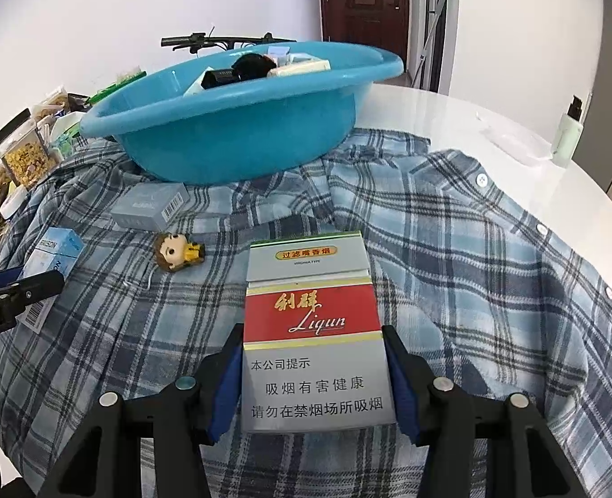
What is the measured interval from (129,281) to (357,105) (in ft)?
0.791

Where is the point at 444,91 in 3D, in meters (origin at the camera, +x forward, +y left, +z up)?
(1.263, -0.797, 0.925)

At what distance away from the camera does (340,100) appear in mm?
190

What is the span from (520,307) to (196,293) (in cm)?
21.3

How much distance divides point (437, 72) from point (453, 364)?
2641 millimetres

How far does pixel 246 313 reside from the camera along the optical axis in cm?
11.0

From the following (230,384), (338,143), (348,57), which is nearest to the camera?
(230,384)

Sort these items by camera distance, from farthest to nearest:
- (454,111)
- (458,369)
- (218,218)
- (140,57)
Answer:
1. (140,57)
2. (454,111)
3. (218,218)
4. (458,369)

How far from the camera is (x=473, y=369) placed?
115 mm

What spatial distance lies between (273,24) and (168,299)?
2454 millimetres

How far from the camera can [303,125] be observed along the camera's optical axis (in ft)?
0.629

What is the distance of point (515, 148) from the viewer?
0.950ft

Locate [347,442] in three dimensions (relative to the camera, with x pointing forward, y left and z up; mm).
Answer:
(101, -18, -87)

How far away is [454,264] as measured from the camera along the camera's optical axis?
0.166m

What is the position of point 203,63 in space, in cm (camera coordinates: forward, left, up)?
(33.7, 16.0, 28.9)

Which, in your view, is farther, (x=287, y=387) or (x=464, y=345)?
(x=464, y=345)

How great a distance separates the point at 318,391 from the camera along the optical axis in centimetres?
8.9

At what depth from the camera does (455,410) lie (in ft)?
0.190

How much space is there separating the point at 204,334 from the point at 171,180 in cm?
15.0

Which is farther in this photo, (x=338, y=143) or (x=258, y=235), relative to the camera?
(x=338, y=143)

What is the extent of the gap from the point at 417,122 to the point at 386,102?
0.081 metres

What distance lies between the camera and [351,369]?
9.2 centimetres

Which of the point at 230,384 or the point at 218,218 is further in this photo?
the point at 218,218
